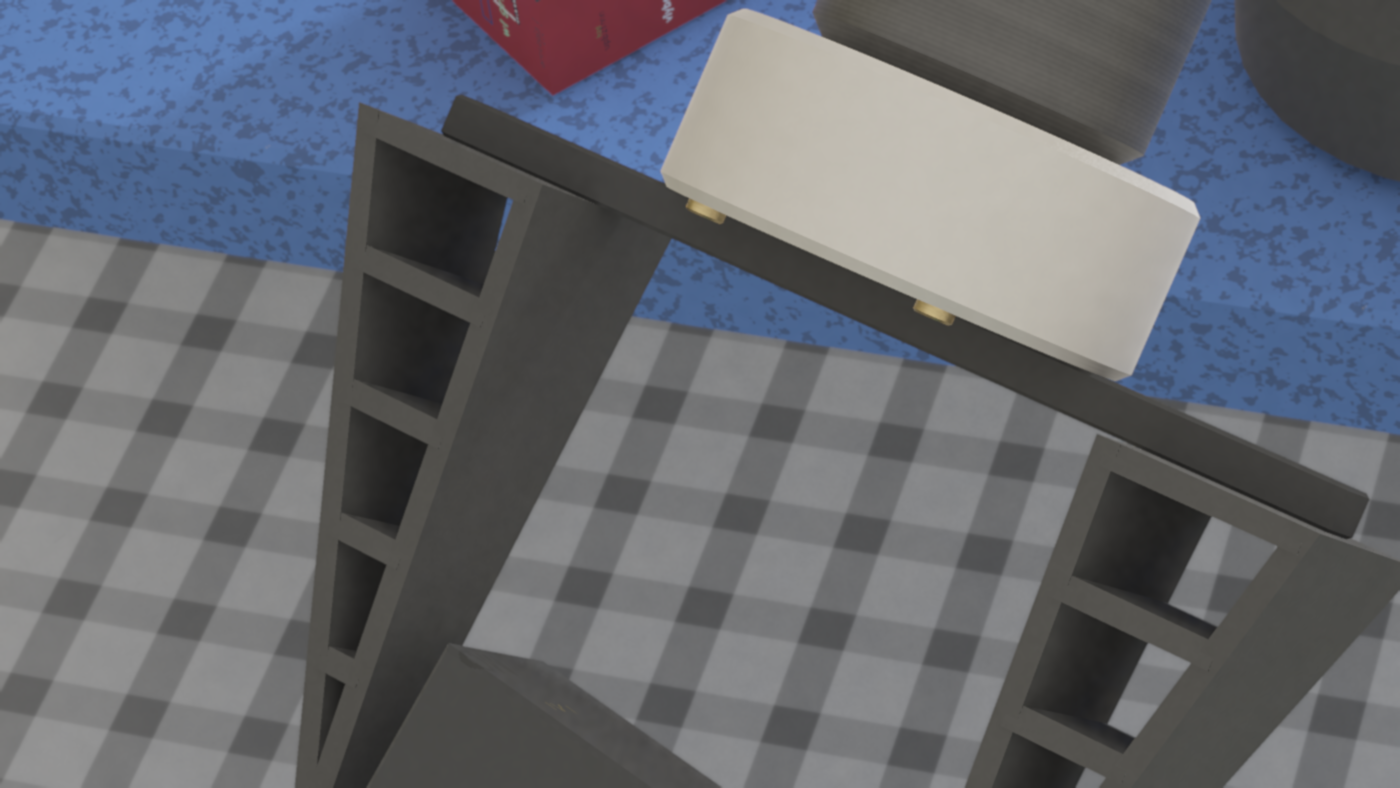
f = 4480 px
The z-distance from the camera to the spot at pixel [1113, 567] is 21.0 inches.
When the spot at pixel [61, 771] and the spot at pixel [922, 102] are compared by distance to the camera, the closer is the spot at pixel [922, 102].
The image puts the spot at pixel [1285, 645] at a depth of 20.7 inches.
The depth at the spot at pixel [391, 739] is 23.0 inches.
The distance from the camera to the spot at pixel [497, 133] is 23.0 inches.
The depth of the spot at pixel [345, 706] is 22.7 inches.
